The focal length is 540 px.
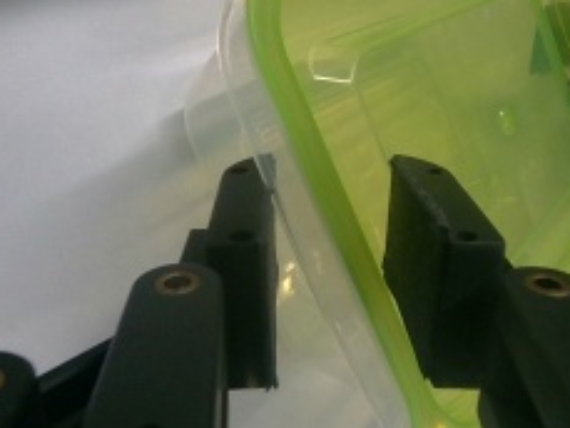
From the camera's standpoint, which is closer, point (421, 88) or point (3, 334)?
point (3, 334)

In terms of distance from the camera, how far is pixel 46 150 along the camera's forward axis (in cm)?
12.1

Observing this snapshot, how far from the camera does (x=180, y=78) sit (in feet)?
0.482

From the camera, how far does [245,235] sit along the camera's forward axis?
0.279 feet

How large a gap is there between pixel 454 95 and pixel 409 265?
0.351 ft

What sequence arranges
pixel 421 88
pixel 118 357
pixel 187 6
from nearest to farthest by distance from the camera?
pixel 118 357 → pixel 187 6 → pixel 421 88

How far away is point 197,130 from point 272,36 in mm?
52

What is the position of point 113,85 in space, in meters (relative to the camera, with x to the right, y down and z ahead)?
(-0.043, -0.032, 0.135)

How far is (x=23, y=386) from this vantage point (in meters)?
0.060

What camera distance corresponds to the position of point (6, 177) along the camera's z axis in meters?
0.115

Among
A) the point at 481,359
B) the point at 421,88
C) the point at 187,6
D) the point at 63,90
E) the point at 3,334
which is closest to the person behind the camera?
the point at 481,359

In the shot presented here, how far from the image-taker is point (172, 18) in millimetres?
151

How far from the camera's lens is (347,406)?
5.89 inches

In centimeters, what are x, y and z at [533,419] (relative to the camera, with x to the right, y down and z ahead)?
(3.1, 2.5, 6.6)

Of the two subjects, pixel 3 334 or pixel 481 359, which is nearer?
pixel 481 359

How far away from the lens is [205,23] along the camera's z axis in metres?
0.157

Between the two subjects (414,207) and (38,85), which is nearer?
(414,207)

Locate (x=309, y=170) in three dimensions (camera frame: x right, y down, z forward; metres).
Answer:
(0.005, -0.008, 0.098)

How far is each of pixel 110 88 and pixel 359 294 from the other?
0.081m

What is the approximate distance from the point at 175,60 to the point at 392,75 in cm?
6.8

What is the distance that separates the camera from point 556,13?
18.6 cm

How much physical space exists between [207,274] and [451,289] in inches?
1.43

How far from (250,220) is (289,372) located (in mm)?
68
